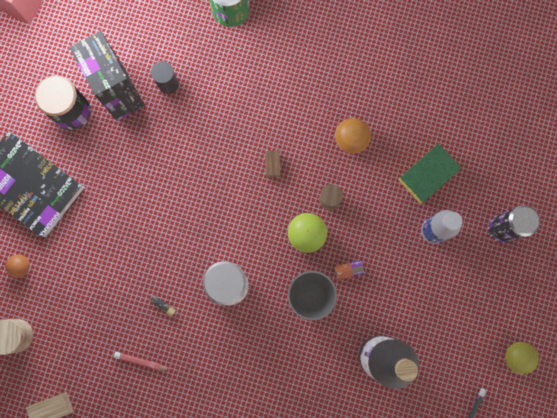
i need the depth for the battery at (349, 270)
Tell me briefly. Roughly 1.33 m.
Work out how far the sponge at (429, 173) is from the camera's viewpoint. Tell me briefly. Looks like 1.35 m.
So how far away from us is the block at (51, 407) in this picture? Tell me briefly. Looks like 1.30 m.
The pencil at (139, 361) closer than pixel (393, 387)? nope
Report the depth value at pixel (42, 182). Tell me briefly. Looks like 1.35 m.
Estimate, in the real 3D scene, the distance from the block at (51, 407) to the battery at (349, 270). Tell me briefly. Straight line: 0.59 m.
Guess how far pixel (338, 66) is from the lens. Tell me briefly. That's 1.41 m.
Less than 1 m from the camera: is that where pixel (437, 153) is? nope
